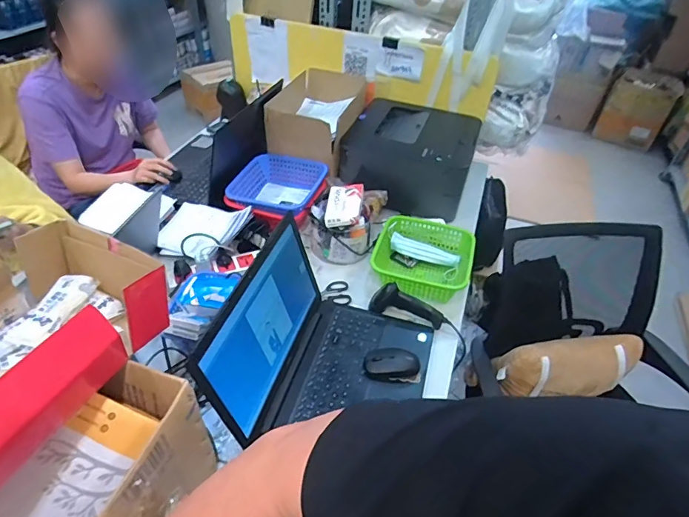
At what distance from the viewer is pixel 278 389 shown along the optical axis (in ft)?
2.631

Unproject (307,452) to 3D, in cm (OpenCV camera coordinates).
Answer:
(-2.7, 14.2, 32.1)

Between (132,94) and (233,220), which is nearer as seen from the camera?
(233,220)

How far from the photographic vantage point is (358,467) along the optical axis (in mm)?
280

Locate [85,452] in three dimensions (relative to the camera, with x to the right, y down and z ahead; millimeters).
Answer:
(-319, 239, 541)

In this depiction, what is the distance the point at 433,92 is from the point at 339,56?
0.325m

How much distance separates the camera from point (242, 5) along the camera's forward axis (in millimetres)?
1423

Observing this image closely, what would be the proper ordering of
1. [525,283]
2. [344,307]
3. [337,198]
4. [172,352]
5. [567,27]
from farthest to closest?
1. [525,283]
2. [567,27]
3. [337,198]
4. [344,307]
5. [172,352]

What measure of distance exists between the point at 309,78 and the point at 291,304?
84.8 centimetres

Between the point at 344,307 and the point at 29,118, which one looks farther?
the point at 29,118

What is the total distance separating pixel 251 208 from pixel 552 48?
39.46 inches

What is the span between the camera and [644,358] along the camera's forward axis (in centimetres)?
117.6

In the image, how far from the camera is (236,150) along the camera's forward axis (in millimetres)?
1172

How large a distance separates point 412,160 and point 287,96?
53.8cm

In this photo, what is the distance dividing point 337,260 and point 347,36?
0.751 m

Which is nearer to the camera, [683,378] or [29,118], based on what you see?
[683,378]

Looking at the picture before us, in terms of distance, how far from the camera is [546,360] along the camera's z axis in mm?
1044

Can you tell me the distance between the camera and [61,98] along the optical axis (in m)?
1.302

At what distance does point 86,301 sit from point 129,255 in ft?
0.302

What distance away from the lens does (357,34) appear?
134.5 cm

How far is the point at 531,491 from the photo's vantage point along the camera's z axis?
0.651ft

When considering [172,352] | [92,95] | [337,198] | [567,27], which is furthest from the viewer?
[92,95]

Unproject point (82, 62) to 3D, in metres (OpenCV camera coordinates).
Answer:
(-0.787, -0.589, 1.320)
